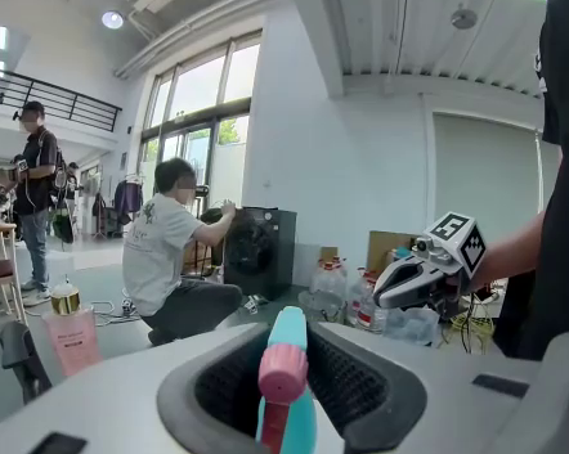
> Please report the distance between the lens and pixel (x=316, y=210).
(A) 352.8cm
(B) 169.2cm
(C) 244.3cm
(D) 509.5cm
(C) 244.3cm
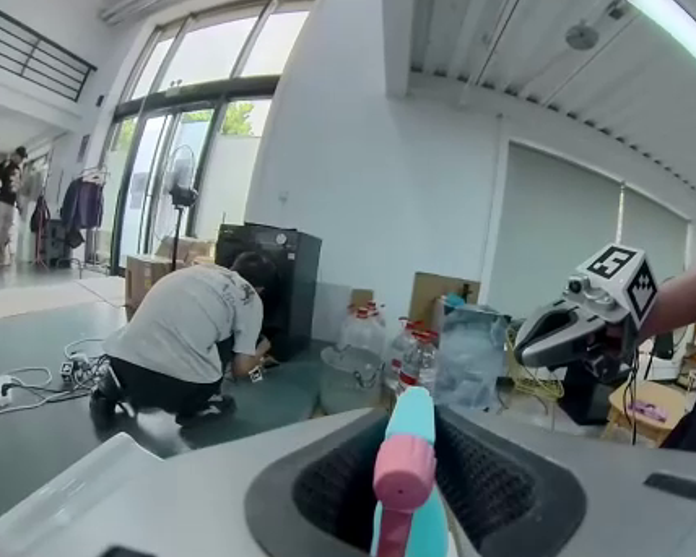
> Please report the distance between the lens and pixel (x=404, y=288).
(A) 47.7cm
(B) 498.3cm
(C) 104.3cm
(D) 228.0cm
(D) 228.0cm
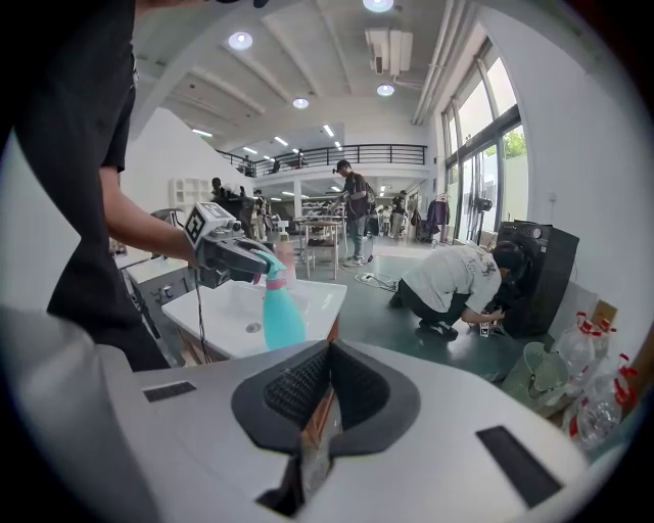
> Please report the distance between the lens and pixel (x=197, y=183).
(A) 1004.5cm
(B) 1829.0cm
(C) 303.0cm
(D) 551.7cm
(C) 303.0cm
